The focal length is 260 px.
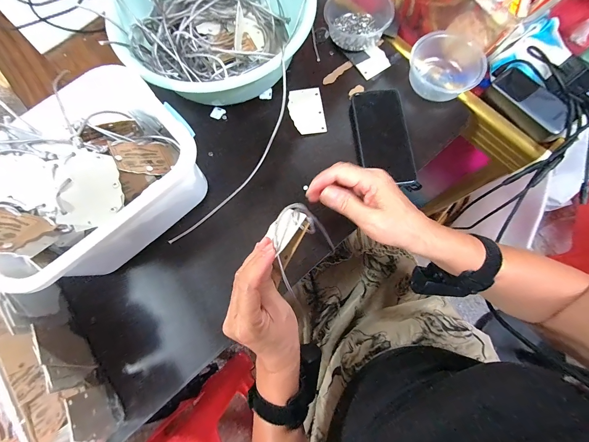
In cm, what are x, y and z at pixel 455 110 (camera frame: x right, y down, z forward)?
(25.5, -17.6, 41.8)

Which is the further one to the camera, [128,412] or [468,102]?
[468,102]

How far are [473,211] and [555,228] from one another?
410 millimetres

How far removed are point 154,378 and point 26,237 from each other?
229mm

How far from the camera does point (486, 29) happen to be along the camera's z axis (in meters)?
0.410

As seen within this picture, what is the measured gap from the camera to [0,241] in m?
0.267

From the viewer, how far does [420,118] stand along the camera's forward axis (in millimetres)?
433

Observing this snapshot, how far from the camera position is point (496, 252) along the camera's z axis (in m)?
0.285

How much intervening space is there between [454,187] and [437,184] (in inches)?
1.73

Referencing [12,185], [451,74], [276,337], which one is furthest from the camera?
[451,74]

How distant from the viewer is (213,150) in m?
0.433

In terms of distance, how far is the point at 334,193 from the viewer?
10.82 inches

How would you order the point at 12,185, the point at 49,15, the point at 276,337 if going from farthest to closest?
the point at 49,15 > the point at 12,185 > the point at 276,337

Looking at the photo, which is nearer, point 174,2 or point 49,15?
point 174,2

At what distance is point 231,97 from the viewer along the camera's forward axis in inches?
17.06

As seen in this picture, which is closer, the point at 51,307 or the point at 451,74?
the point at 51,307

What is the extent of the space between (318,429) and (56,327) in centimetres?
38.6

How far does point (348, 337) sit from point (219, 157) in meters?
0.372

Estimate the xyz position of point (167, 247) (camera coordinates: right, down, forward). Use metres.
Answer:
(-0.188, 0.039, 0.391)

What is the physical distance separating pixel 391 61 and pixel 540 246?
3.807ft

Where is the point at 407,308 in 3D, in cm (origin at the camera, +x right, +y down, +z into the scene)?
(21.5, 16.6, 50.0)

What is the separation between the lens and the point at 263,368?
28.9 cm

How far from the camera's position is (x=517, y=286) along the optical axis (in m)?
0.307
